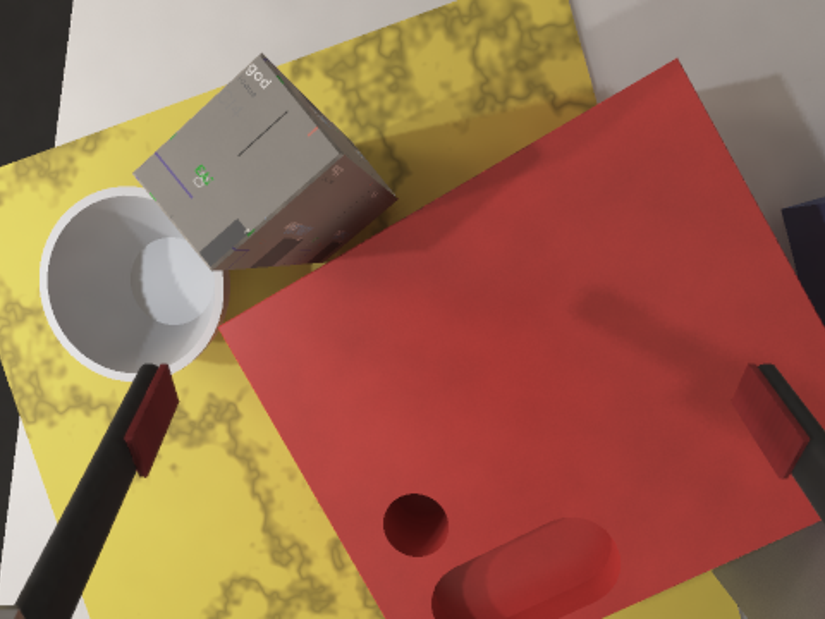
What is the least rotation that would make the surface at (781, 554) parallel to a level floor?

about 90°

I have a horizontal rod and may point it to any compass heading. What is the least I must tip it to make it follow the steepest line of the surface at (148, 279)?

about 0°

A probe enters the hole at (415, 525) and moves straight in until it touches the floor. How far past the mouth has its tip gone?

about 3.5 cm

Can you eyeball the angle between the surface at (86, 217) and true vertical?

about 13°

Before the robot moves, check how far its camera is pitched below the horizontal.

about 83°

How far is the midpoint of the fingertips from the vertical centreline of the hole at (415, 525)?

about 7.7 cm

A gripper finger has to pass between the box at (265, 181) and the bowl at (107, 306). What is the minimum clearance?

about 2.2 cm

